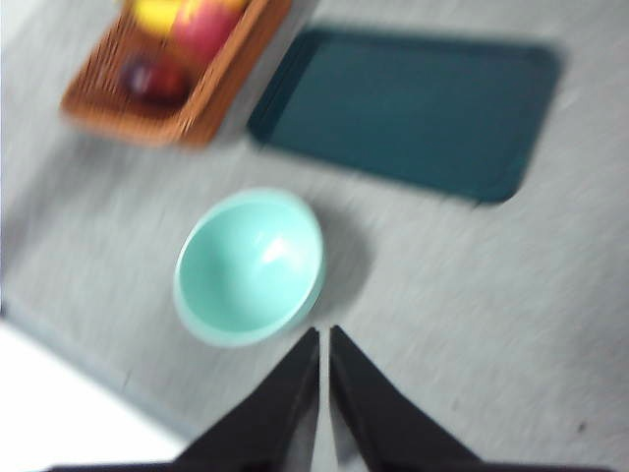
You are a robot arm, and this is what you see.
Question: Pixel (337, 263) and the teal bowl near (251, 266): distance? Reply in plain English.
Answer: The distance is about 0.077 meters.

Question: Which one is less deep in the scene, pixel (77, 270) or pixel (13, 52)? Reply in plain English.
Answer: Pixel (77, 270) is the nearer one.

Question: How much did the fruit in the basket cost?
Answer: The photo can't show what the fruit cost.

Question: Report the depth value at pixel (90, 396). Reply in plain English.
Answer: It's roughly 0.393 meters from the lens.

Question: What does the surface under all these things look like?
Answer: A grey, speckled countertop or tabletop

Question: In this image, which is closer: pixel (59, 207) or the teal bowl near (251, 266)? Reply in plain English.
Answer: Should be the teal bowl near (251, 266).

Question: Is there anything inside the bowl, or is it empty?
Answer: It looks empty

